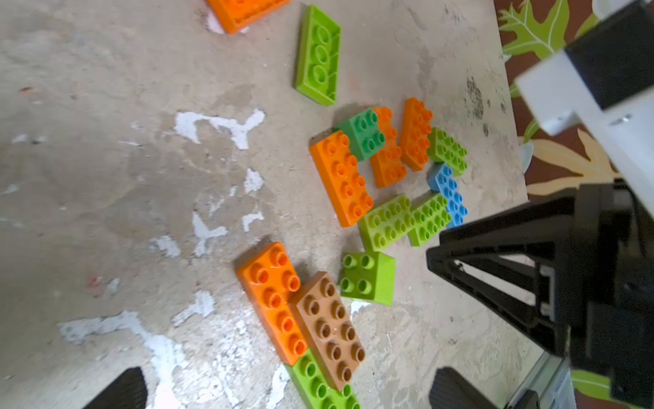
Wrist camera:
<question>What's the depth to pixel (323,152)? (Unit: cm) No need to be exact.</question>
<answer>23cm.</answer>
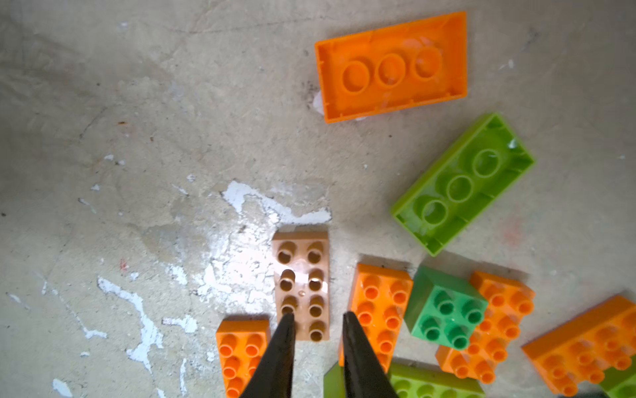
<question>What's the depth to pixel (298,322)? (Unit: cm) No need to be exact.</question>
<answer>14cm.</answer>
